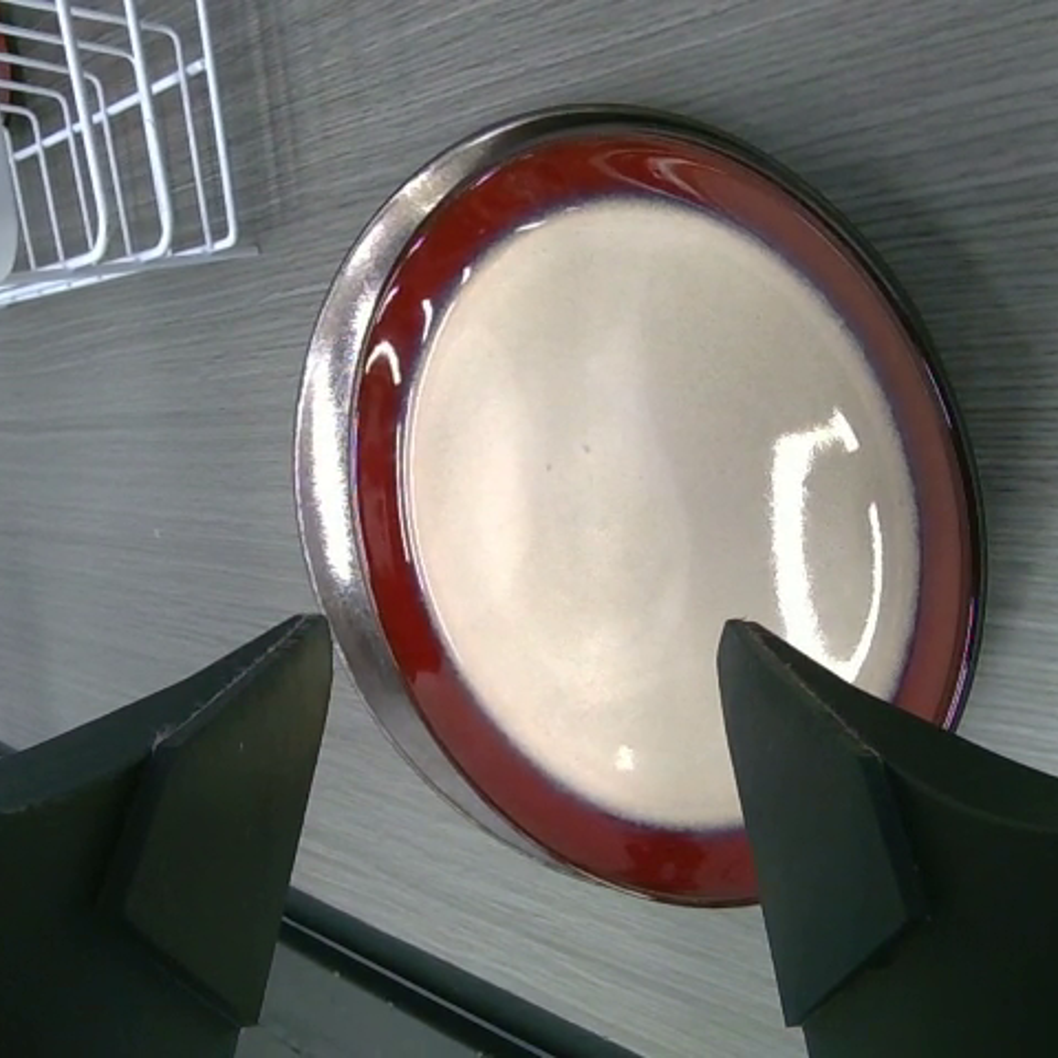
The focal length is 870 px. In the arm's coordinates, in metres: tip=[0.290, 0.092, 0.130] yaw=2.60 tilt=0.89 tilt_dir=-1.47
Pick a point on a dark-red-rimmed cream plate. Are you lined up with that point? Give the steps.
Dark-red-rimmed cream plate: at (624, 408)
Where the gripper would land if lowered vertically: (736, 544)
Offset right in the picture: about -0.033 m
Offset up in the picture: about 0.033 m
Picture right, in the arm's axes = (cos(yaw), sin(yaw)) = (cos(2.60), sin(2.60)) = (-0.857, 0.516)
Picture up, in the arm's axes = (-sin(yaw), cos(yaw)) = (-0.516, -0.857)
Move = offset right * picture right + offset up * picture up = -0.033 * (-0.857, 0.516) + 0.033 * (-0.516, -0.857) = (0.011, -0.045) m
New position = tip + move = (0.290, 0.092) + (0.011, -0.045) = (0.301, 0.047) m
Length of the move = sqrt(0.011^2 + (-0.045)^2) = 0.046 m
Lined up (within 0.02 m)? 0.046 >= 0.02, so no
